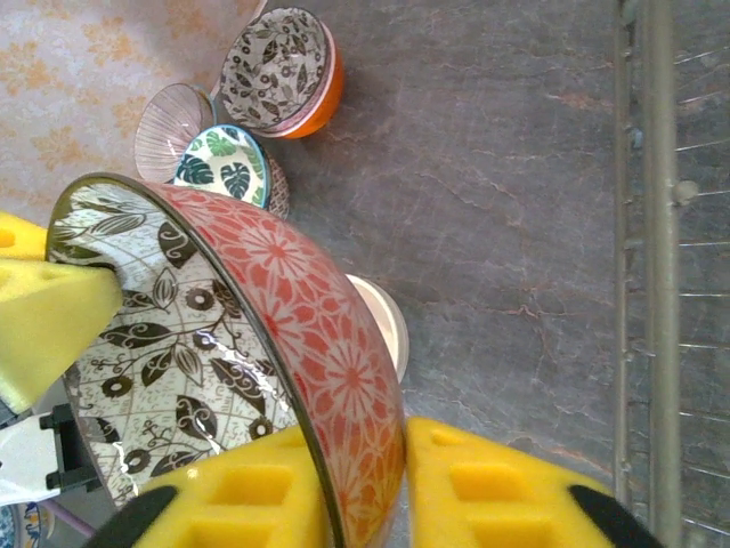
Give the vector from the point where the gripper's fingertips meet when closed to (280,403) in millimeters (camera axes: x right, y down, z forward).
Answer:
(-30, 9, 53)

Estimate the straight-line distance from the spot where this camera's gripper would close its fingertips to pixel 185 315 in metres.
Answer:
0.084

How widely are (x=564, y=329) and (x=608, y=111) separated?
163 mm

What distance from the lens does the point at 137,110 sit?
0.573 metres

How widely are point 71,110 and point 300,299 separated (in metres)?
0.593

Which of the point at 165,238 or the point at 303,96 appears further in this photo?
the point at 303,96

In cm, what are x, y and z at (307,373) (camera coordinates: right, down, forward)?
(-0.9, 1.5, 6.5)

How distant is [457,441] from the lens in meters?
0.079

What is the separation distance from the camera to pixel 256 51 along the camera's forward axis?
0.438 metres

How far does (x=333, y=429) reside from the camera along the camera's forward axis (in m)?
0.066

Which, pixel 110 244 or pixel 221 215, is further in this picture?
pixel 110 244

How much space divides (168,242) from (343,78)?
0.374 metres

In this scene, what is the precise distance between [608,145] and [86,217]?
0.333 metres

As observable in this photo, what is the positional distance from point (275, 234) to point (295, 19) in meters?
0.397

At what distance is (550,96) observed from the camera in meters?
0.346

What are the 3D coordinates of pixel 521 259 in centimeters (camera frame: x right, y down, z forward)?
(11.8, -0.8, 34.4)

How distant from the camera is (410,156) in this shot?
0.402 metres

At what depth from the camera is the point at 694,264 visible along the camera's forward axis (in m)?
0.289

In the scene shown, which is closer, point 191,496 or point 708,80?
point 191,496

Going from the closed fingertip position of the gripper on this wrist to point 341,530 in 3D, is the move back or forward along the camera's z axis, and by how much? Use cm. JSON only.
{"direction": "back", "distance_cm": 3.0}

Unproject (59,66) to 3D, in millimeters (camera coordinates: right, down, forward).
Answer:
(-342, -224, 487)

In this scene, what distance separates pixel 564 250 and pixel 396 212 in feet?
0.477

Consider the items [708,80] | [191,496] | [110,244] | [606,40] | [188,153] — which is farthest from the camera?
[188,153]

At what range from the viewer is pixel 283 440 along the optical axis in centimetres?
7.9

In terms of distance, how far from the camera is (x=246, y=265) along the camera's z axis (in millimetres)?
70

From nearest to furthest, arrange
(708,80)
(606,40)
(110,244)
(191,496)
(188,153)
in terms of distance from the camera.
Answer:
1. (191,496)
2. (110,244)
3. (708,80)
4. (606,40)
5. (188,153)

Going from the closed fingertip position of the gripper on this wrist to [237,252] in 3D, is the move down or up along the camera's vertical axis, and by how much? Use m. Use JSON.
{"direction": "up", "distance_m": 0.038}
